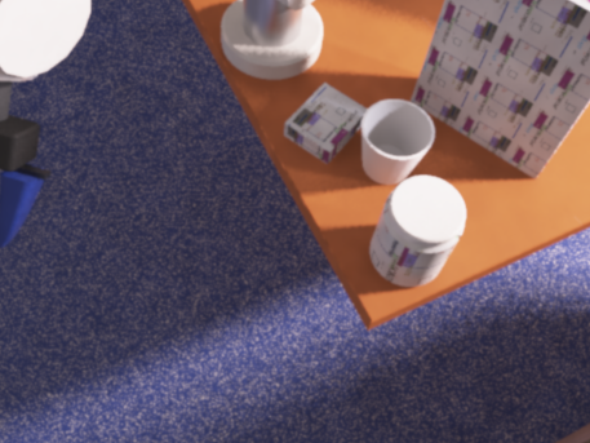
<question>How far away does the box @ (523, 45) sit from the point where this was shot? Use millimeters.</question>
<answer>779mm</answer>
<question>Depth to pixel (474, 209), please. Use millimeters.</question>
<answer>891mm</answer>
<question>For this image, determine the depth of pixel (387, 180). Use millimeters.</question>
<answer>886mm</answer>
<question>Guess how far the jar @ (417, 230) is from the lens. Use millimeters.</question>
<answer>737mm</answer>
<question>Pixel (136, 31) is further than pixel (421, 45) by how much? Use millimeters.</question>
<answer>785mm</answer>
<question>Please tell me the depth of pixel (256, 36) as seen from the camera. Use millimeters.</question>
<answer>939mm</answer>
